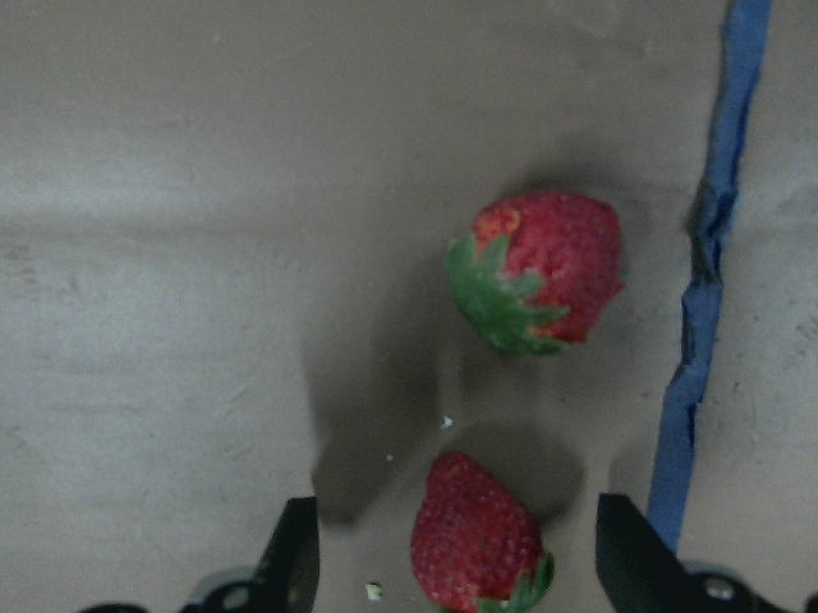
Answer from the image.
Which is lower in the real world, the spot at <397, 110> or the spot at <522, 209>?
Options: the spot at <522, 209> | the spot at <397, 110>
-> the spot at <397, 110>
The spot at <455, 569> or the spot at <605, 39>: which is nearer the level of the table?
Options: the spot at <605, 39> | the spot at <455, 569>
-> the spot at <605, 39>
